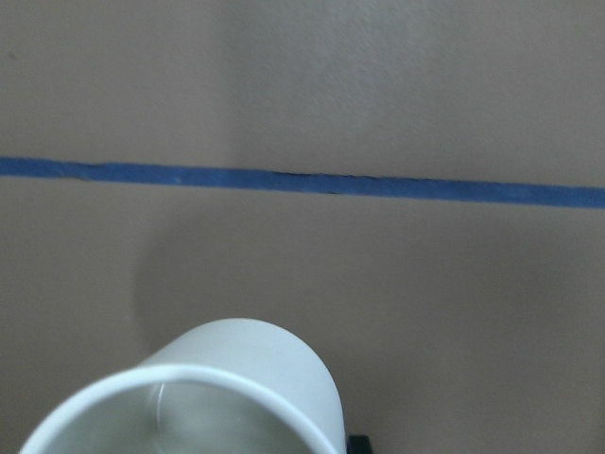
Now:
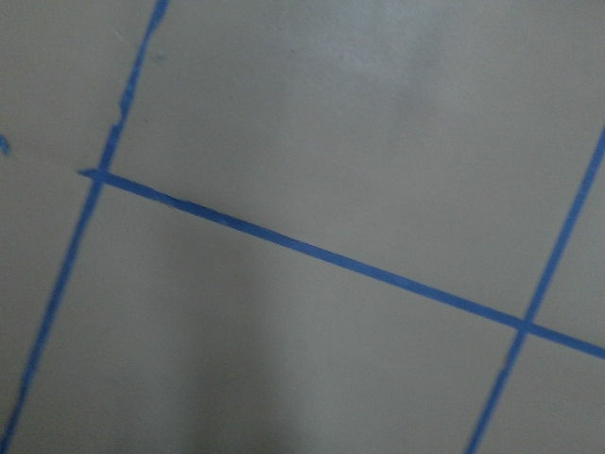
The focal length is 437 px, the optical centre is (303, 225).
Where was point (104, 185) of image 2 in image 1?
out of view
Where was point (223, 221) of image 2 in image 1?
[186, 180]
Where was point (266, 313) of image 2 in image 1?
[303, 320]
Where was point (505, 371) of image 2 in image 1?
out of view
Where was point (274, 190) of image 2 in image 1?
[257, 103]
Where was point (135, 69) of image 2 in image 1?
out of view
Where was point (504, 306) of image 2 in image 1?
out of view
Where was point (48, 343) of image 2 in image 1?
out of view
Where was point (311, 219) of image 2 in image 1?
[334, 134]
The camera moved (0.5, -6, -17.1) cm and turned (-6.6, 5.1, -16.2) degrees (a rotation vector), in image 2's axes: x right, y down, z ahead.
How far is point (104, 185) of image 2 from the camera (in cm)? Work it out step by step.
Match in image 1: out of view, so can't triangulate
Depth ≈ 36.7 cm
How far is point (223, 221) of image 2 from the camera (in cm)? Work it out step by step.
Match in image 1: (186, 180)
Lens distortion: small
With the camera's turn undone = (186, 180) rotated by (6.6, -5.1, 16.2) degrees = (166, 89)
Parallax in y = 89 - 221 = -132 px
Pixels from centre = 89 - 225 = -136 px
Depth = (focal length · move down - pixels from centre · move ahead) / parallax = (437 · (-6) - (-136) · (-17.1)) / (-132) = (-2622 - 2325.6) / (-132) = -4947.6 / (-132) = 37.5 cm
